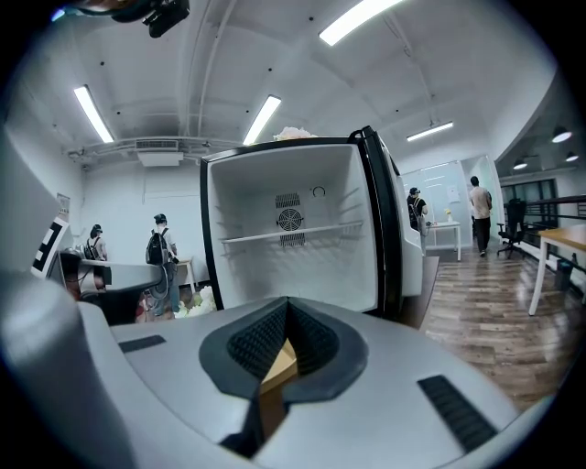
[request] From the camera, how far is the spot at pixel (181, 225)?
A. 1.64 m
B. 2.74 m
[reply] B
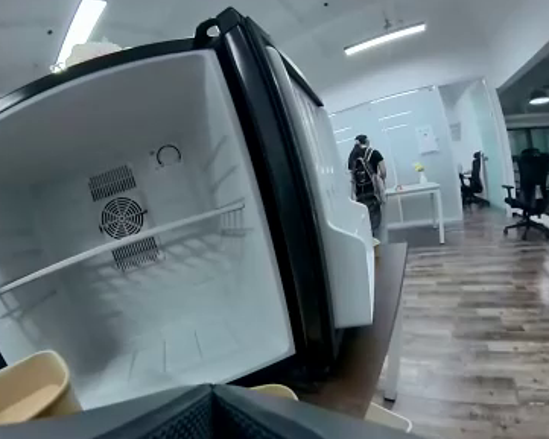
[request] From the camera, how far is the spot at pixel (57, 193)?
A. 0.07 m
B. 0.15 m
C. 0.32 m
D. 0.03 m
[reply] C
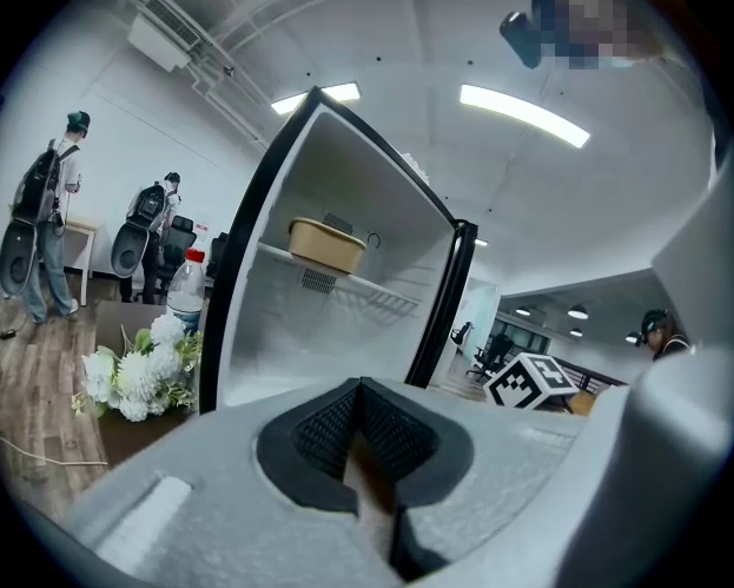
[request] From the camera, how far is the spot at pixel (465, 302)?
A. 4.99 m
B. 10.33 m
[reply] A
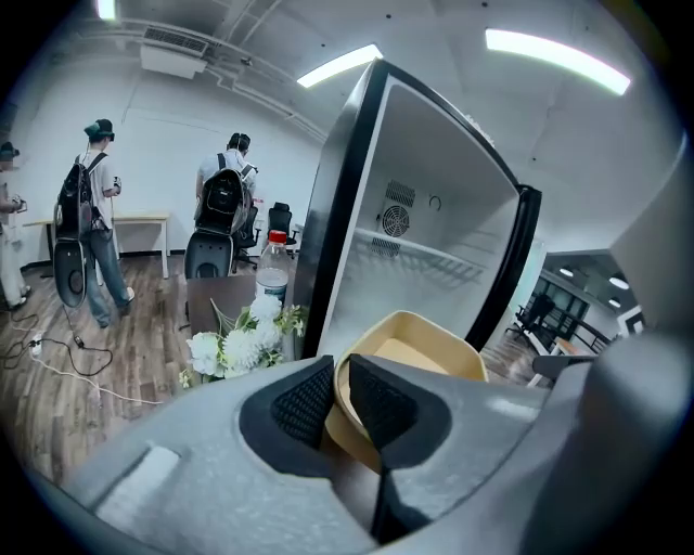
[request] From the camera, how far is the spot at pixel (465, 234)?
A. 0.38 m
B. 0.24 m
[reply] A
